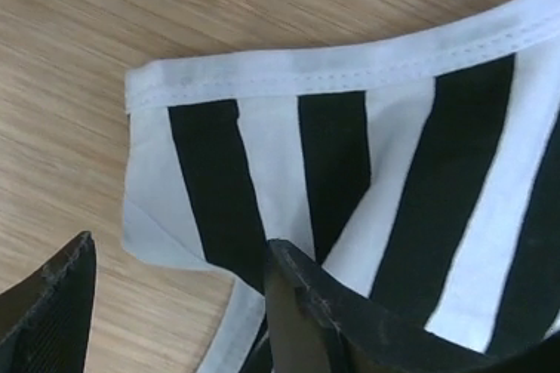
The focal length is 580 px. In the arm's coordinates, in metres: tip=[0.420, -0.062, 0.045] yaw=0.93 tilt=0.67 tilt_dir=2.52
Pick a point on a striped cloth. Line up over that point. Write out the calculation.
Striped cloth: pixel (470, 169)
Going straight down, the gripper lands at: (186, 220)
Gap right in the picture ≈ 0.080 m
Gap up in the picture ≈ 0.018 m
Picture right, in the arm's axes = (cos(yaw), sin(yaw)) = (cos(0.93), sin(0.93)) = (0.598, 0.802)
Picture up, in the arm's axes = (-sin(yaw), cos(yaw)) = (-0.802, 0.598)
Move = gap right × picture right + gap up × picture up = 0.080 × (0.598, 0.802) + 0.018 × (-0.802, 0.598) = (0.033, 0.075) m
Target = tip + move = (0.420, -0.062) + (0.033, 0.075) = (0.453, 0.013) m
Length of the move = √(0.033² + 0.075²) = 0.082 m
Lined up before the move (within 0.02 m)? 0.082 ≥ 0.02, so no
